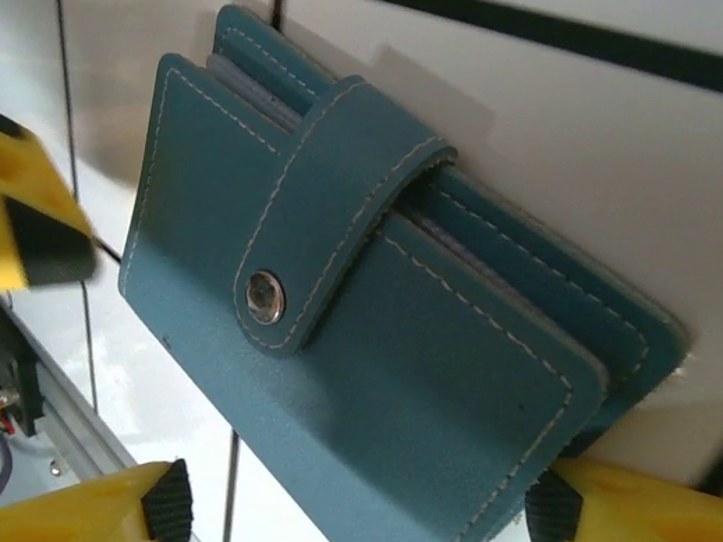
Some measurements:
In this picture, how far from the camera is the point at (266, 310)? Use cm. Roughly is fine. The point at (266, 310) sits about 10 centimeters away.
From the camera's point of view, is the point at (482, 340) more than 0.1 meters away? no
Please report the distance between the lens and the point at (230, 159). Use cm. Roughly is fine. It's 10 centimeters away.
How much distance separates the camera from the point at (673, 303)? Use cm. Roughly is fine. The point at (673, 303) sits about 7 centimeters away.
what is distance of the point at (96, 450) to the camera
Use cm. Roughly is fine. It's roughly 27 centimeters from the lens.
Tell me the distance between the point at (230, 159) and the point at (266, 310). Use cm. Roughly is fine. About 3 centimeters apart.
